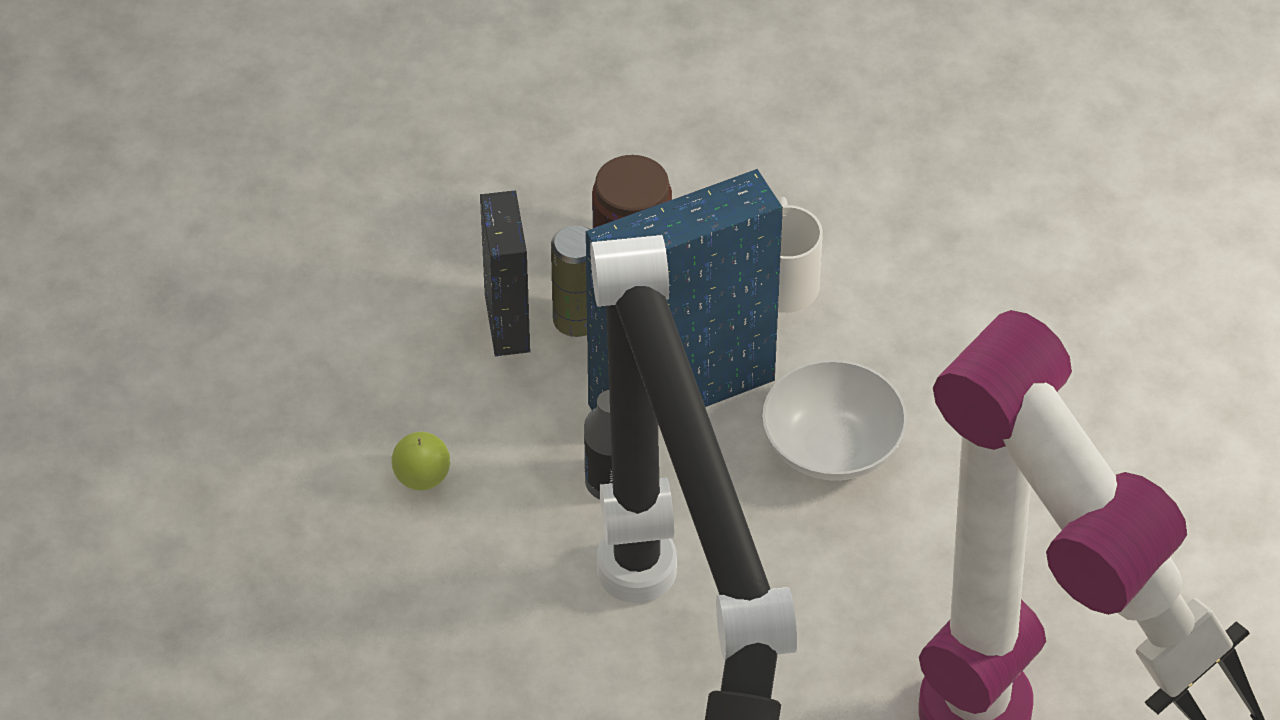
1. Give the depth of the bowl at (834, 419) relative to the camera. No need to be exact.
419 cm
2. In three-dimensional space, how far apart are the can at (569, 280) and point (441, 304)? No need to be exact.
18 cm
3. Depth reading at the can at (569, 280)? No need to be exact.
419 cm
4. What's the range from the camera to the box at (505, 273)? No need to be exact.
414 cm
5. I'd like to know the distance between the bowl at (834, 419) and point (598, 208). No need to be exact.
34 cm
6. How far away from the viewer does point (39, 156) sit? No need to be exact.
443 cm
